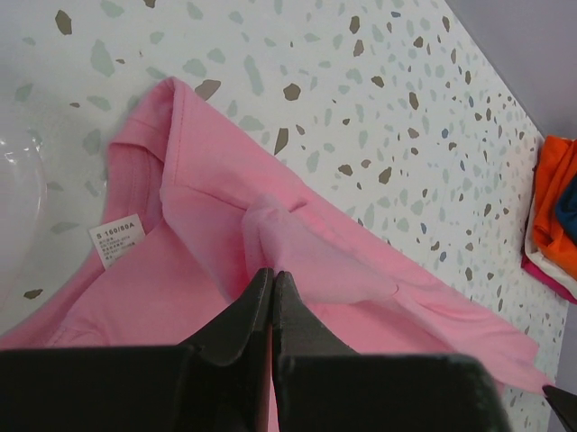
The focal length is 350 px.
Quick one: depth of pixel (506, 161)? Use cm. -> 54.2
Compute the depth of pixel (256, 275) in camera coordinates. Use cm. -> 13.1
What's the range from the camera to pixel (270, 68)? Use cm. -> 29.5
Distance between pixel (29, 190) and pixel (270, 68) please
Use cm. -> 19.7
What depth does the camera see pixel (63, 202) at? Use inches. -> 8.4
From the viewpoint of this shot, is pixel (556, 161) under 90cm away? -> yes
